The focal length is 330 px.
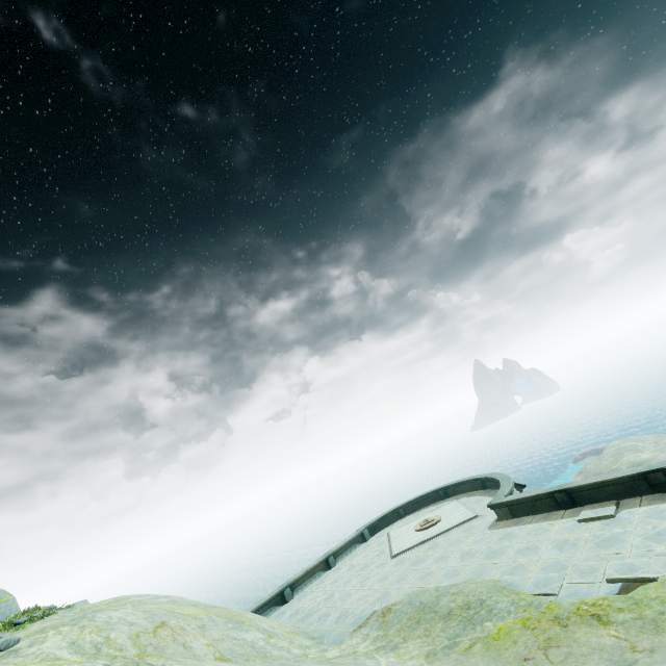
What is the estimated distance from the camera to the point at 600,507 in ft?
44.8

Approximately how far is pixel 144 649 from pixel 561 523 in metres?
15.9

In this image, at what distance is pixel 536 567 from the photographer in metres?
11.9

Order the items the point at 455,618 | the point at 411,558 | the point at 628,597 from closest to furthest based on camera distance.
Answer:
the point at 628,597
the point at 455,618
the point at 411,558

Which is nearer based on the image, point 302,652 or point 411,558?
point 302,652

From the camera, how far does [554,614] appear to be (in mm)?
8508

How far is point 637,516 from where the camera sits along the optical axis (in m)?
12.1

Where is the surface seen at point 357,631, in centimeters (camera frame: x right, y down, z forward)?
(95, 1160, 1296)

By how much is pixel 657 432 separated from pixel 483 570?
293ft

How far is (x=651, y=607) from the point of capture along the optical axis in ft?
24.1

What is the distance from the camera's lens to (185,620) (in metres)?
12.1

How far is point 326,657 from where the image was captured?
11.6 meters

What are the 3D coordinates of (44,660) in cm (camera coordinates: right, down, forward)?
(-747, 846, 861)

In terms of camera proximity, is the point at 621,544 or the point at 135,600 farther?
the point at 135,600

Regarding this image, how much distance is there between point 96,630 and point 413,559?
1417cm

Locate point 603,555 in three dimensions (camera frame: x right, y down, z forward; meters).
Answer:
(8.81, 7.25, 10.87)

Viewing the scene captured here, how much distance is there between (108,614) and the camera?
11.1 meters

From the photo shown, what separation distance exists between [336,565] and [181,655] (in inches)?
590

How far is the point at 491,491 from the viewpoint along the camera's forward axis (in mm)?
23000

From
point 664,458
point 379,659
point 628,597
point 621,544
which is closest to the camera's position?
point 628,597

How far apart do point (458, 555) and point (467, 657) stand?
8186 mm

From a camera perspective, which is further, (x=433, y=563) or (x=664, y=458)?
(x=664, y=458)

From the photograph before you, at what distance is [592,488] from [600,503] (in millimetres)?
616
